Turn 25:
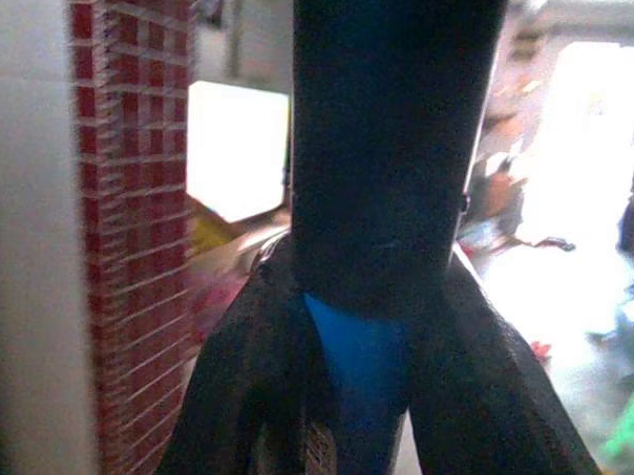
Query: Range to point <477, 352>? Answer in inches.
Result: 2.4 inches
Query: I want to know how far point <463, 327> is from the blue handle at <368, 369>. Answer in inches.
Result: 0.7 inches
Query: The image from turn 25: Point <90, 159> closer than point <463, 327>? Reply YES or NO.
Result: NO
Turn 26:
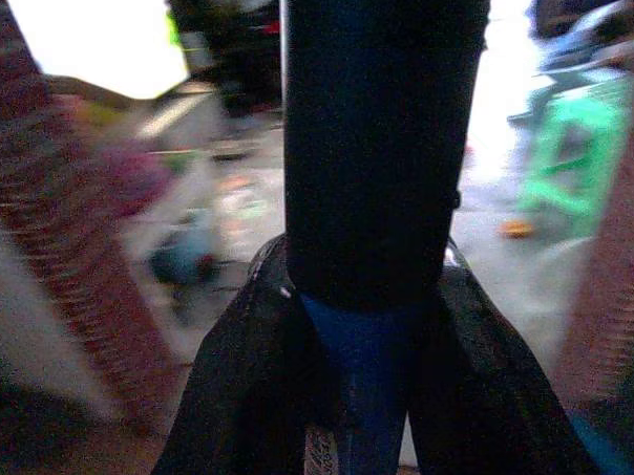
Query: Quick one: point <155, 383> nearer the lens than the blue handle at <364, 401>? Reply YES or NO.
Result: NO
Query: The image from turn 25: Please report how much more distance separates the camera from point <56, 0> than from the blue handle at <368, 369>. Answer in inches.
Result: 19.0 inches
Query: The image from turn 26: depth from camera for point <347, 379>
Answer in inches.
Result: 2.8 inches
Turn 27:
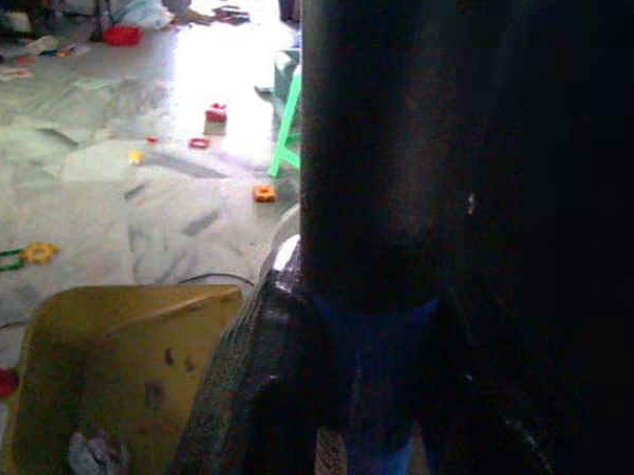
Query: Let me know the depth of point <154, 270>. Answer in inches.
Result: 44.7 inches
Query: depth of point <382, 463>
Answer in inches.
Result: 3.2 inches
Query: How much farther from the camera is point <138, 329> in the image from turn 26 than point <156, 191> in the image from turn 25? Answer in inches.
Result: 11.0 inches
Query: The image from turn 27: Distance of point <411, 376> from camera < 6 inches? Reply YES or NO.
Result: YES
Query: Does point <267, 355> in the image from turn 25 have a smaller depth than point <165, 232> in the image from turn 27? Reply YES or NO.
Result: YES
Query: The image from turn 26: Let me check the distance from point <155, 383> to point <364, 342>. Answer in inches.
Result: 40.8 inches
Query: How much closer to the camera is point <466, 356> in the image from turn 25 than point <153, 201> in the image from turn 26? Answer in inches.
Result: 38.0 inches
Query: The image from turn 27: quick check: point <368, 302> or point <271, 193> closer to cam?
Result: point <368, 302>
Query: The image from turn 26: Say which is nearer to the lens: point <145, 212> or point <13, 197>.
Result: point <13, 197>
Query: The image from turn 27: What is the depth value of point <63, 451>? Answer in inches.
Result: 20.8 inches
